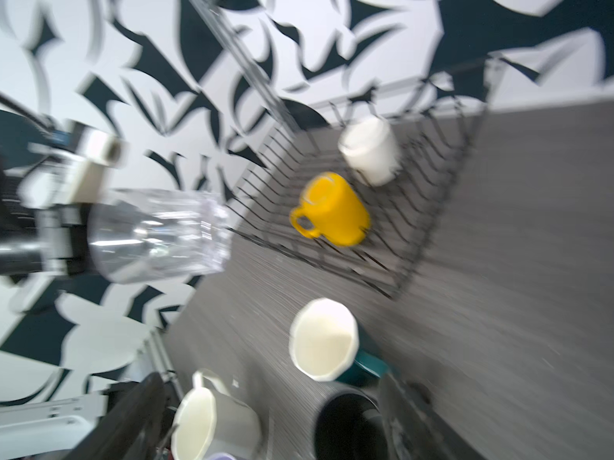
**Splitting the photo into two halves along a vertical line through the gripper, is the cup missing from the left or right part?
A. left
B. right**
A

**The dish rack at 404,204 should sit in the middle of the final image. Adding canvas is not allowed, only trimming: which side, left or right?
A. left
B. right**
A

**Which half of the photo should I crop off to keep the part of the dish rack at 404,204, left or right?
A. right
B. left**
B

